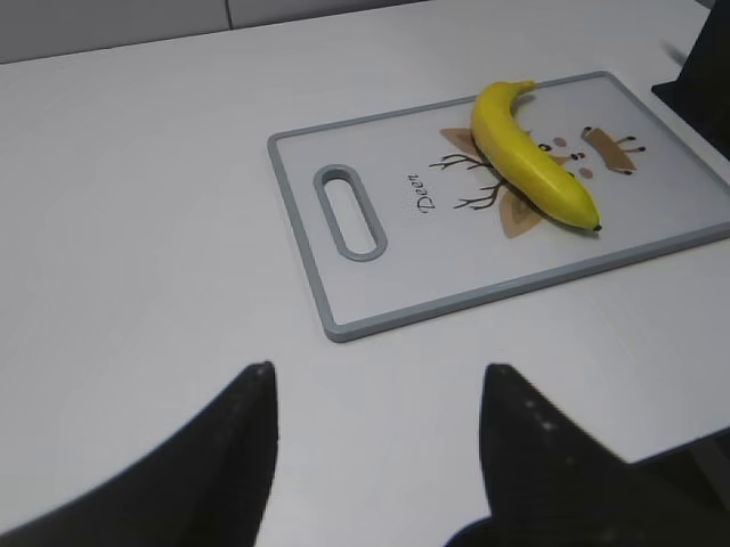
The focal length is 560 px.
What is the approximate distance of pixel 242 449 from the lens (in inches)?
3.68

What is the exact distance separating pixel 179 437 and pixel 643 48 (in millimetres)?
684

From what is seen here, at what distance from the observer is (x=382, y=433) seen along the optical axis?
13.51 inches

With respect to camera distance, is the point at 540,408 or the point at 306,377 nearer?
the point at 540,408

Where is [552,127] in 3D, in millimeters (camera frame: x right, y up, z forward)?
(176, 120, 530)

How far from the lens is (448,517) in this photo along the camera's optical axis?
0.313 metres

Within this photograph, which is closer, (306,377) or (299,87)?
(306,377)

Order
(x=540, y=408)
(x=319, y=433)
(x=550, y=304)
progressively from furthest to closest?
(x=550, y=304), (x=319, y=433), (x=540, y=408)

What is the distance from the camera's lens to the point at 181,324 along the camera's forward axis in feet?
1.275

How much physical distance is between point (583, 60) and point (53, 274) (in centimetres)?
54.8

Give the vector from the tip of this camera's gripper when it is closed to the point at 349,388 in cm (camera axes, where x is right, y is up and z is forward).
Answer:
(-1.2, -5.5, 24.2)

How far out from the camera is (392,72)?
1.934 feet

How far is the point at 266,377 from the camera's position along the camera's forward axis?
10.9 cm

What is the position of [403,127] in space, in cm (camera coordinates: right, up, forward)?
(3.6, 11.9, 52.6)

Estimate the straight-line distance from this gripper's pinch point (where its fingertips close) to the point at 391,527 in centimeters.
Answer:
22.3

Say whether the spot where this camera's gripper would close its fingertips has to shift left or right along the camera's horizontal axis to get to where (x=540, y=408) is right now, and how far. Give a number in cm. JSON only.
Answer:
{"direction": "right", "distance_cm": 2.7}

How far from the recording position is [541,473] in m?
0.083

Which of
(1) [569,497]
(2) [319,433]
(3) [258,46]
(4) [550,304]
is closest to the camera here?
(1) [569,497]

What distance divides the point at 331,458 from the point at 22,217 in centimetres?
31.6

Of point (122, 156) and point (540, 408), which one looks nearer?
point (540, 408)

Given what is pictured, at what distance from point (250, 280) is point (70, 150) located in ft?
0.740

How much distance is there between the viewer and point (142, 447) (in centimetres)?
33.5

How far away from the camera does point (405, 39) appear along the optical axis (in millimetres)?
632

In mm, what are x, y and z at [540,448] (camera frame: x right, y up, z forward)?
(26, -29, 84)

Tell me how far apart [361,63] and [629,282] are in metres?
0.350

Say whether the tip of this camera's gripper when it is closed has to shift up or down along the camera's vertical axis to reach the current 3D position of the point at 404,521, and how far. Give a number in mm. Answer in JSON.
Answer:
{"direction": "down", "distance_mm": 116}

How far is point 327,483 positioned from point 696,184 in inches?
15.47
